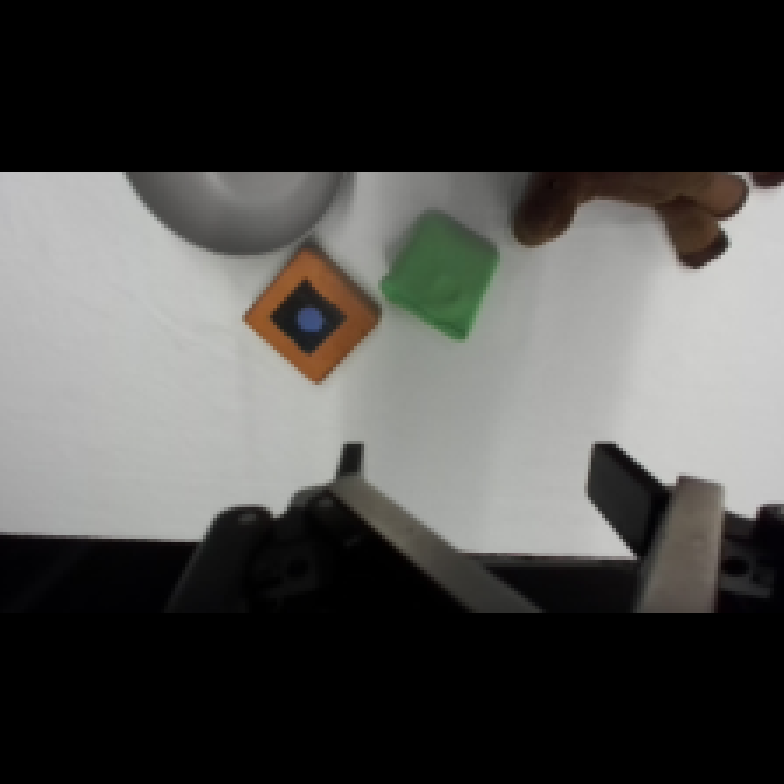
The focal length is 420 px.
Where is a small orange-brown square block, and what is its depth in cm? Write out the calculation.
Location: (313, 316)
Edges: (278, 352), (347, 277)
Apparent size = √((347 - 278)² + (352 - 277)²) = 102 px
Actual size ≈ 9.4 cm
Distance = focal length × actual size / apparent size = 420 × 9.4 / 102 = 38.7 cm
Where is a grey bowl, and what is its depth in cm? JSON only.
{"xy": [236, 215], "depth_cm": 37.3}
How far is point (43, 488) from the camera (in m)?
0.50
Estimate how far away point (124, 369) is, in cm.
44.1
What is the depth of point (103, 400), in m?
0.45
